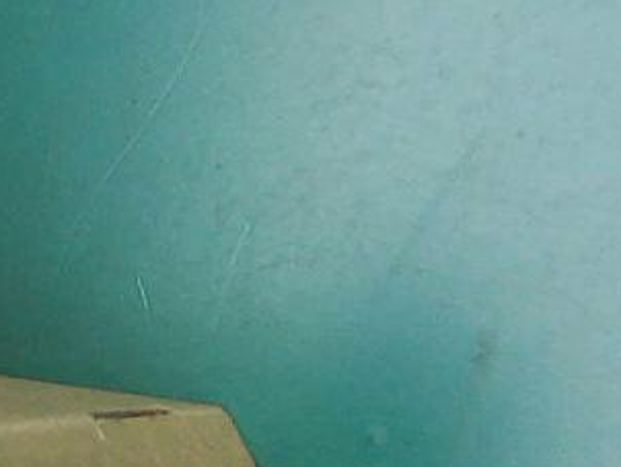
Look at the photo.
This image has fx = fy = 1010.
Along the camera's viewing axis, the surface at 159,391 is 28cm out.
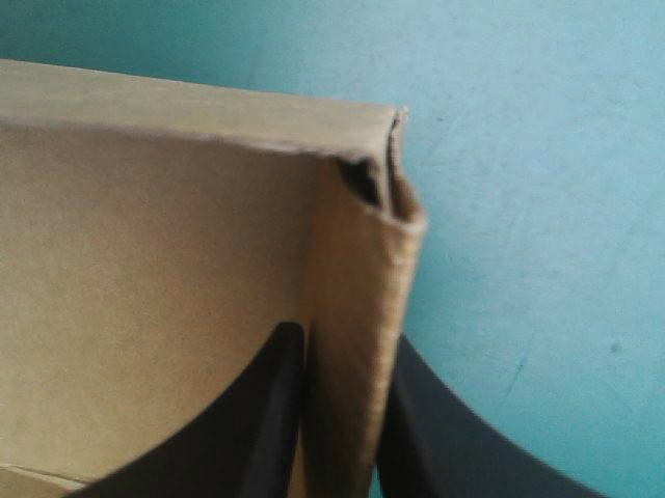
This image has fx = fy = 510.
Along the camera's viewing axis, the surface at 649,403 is 21cm out.
